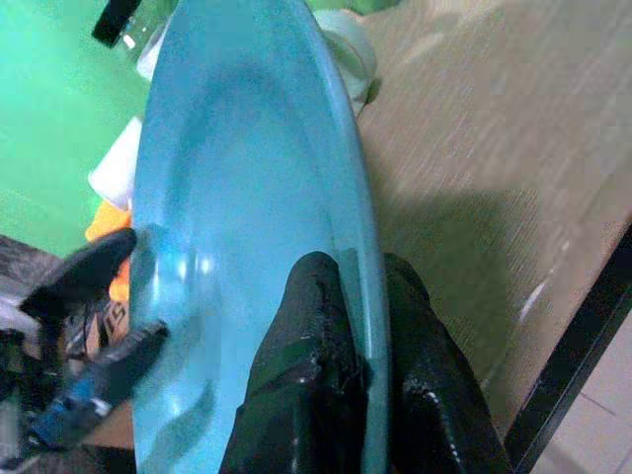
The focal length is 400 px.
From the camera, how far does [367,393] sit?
0.201 ft

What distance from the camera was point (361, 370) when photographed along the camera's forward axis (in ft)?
0.20

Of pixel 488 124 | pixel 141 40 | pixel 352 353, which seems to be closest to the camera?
pixel 352 353

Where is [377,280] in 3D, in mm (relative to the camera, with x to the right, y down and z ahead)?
(10, 8, 63)

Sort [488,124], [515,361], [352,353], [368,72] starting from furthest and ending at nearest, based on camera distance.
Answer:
[368,72], [488,124], [515,361], [352,353]

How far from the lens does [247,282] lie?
16.0 cm

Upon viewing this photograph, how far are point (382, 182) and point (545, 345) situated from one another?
0.12m

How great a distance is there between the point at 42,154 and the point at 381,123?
56.8cm

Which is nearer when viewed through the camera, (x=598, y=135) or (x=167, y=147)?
(x=598, y=135)

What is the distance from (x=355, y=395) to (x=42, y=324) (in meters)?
0.23

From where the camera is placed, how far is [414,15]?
28.1 centimetres

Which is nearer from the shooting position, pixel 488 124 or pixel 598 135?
pixel 598 135

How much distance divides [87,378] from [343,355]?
0.539ft

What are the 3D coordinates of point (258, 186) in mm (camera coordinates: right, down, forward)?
(-21, -17, 147)

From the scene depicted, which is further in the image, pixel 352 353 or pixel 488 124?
pixel 488 124

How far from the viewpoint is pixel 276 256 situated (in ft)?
0.45

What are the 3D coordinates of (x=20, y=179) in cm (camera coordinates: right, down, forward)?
(-44.5, -8.1, 59.8)

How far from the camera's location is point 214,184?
0.618ft

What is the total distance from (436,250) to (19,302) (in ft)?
0.72

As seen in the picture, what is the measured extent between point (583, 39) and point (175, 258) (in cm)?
22.7

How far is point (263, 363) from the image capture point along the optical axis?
0.06 m

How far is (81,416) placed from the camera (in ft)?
0.58

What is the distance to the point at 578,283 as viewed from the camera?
0.443 feet
